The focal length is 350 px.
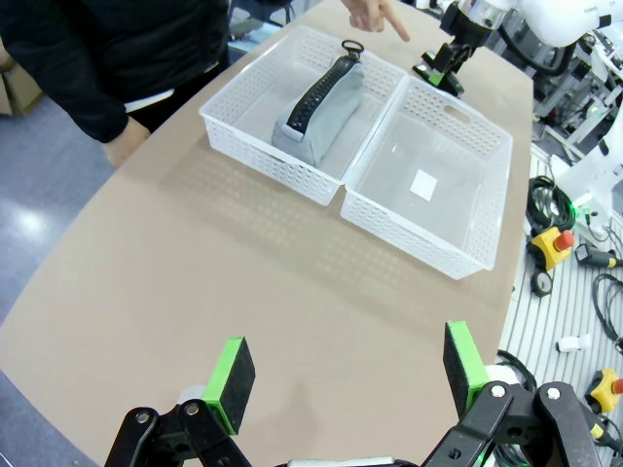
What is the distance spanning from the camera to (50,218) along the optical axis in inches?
50.86

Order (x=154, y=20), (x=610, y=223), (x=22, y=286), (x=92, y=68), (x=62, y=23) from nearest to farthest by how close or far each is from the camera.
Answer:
(x=62, y=23) < (x=92, y=68) < (x=154, y=20) < (x=610, y=223) < (x=22, y=286)

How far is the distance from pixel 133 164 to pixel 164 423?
456mm

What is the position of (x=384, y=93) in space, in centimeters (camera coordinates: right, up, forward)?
(13.1, 26.3, 59.4)

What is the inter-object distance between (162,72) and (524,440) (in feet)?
2.257

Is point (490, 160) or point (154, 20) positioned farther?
point (490, 160)

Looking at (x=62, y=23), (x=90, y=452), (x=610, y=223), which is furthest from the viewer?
(x=610, y=223)

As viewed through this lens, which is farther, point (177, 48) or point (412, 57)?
point (412, 57)

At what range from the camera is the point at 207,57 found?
0.626 meters

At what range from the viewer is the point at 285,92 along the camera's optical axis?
56.9 cm

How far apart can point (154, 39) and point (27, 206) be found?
137.4 centimetres

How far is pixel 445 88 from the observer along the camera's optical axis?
652mm

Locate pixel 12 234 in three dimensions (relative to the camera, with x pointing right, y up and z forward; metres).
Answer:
(-1.401, 0.018, 1.216)

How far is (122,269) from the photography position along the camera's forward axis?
1.293 feet

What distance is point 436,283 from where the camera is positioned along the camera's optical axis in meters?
0.467

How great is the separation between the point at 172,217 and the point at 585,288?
91.7 centimetres

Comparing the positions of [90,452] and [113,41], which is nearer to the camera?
[90,452]

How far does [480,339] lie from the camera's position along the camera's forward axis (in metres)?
0.442

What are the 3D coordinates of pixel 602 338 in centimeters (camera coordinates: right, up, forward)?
(71.6, -24.6, 63.8)

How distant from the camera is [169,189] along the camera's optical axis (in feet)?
1.490

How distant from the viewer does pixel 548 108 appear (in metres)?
2.117

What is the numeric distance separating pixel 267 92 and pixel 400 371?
18.75 inches

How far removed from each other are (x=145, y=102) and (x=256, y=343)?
503mm
